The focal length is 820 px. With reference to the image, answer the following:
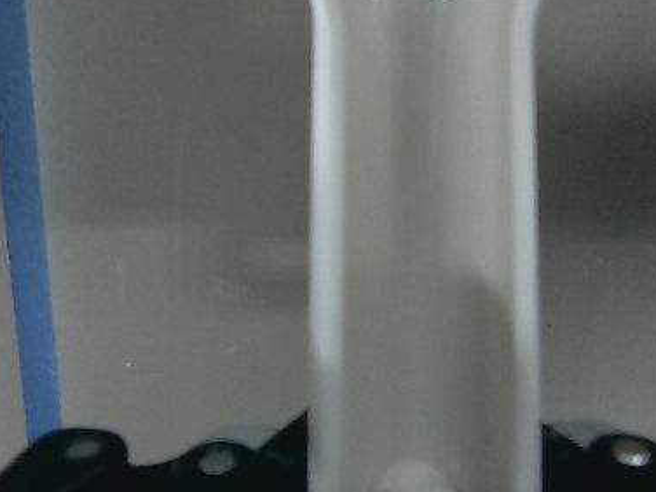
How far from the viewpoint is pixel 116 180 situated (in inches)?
8.13

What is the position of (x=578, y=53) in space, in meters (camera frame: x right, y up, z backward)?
(0.061, 0.047, -0.195)

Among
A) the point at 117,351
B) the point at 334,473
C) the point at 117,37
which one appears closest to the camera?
the point at 334,473

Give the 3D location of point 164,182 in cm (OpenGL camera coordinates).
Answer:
(-4.1, 1.6, -20.7)

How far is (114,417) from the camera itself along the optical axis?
23.1cm

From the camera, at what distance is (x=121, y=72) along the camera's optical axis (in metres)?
0.197

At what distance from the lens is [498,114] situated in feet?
0.469

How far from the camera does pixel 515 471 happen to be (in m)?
0.128

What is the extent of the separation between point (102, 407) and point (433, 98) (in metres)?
0.136

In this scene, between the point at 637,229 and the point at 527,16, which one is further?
the point at 637,229

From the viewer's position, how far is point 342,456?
12.7cm

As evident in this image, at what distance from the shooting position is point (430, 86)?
14.7cm

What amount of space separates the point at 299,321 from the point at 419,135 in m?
0.086

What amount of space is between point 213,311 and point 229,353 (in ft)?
0.043

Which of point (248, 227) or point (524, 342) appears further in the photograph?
point (248, 227)

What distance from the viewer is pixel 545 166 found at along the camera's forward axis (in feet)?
0.674

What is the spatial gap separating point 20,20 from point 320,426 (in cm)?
12.7

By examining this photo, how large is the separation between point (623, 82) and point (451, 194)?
7.7cm

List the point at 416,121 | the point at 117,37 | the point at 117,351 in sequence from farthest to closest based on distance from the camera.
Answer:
the point at 117,351
the point at 117,37
the point at 416,121

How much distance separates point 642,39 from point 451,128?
0.252ft

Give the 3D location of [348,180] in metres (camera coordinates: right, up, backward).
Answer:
(0.004, 0.012, -0.145)

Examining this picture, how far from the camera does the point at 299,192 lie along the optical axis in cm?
20.8

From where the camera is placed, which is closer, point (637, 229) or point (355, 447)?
point (355, 447)
